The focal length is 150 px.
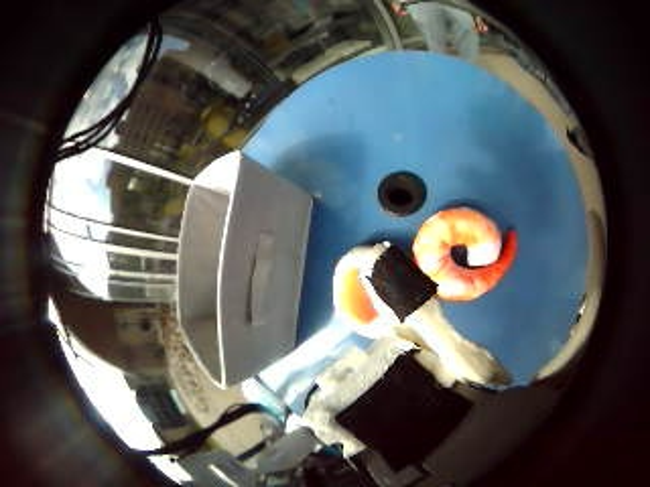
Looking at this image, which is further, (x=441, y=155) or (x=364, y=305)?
(x=441, y=155)

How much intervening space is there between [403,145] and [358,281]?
231 millimetres

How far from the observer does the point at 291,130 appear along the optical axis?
14.35 inches

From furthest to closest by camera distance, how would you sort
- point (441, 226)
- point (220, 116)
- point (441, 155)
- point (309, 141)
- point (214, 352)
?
point (220, 116)
point (309, 141)
point (214, 352)
point (441, 155)
point (441, 226)

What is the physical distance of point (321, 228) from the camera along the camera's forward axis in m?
0.275

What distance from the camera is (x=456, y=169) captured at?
17.2 centimetres

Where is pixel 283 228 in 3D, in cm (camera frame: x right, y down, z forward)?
(-6.1, -1.7, 22.6)

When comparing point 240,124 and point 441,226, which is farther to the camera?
point 240,124

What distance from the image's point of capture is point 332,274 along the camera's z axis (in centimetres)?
25.4

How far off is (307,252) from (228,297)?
161mm

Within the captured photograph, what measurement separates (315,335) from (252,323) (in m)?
0.129

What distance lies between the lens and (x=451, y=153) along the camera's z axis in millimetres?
175

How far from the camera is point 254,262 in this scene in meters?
0.183

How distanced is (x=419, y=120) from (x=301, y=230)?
29.4 centimetres

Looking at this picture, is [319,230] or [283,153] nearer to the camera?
[319,230]

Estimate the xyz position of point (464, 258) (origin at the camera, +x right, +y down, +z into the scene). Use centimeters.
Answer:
(18.5, 2.5, 15.8)

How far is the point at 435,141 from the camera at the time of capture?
7.42 inches

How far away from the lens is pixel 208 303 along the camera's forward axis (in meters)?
0.310

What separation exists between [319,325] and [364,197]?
233 millimetres

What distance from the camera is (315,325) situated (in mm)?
257

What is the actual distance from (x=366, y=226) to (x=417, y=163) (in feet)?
0.429

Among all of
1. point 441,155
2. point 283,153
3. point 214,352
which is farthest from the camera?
point 283,153

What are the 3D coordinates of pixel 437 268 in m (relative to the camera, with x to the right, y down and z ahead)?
(0.126, 0.032, 0.146)
